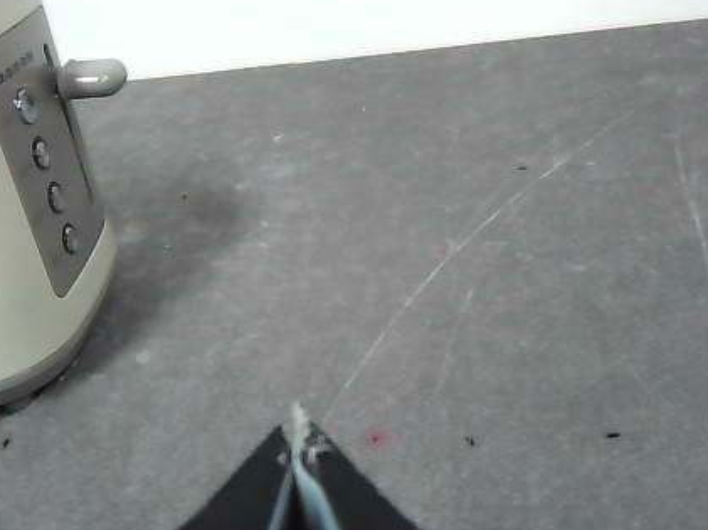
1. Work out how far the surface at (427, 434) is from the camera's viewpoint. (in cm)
I'd say 29.7 cm.
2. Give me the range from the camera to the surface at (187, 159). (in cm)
Somewhere near 56.4 cm.
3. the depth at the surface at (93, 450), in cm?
Around 30.5 cm.
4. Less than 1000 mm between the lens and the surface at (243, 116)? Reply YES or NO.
YES
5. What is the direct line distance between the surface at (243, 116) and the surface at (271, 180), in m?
Just about 0.133 m.
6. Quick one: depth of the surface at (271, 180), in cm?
The depth is 51.6 cm.
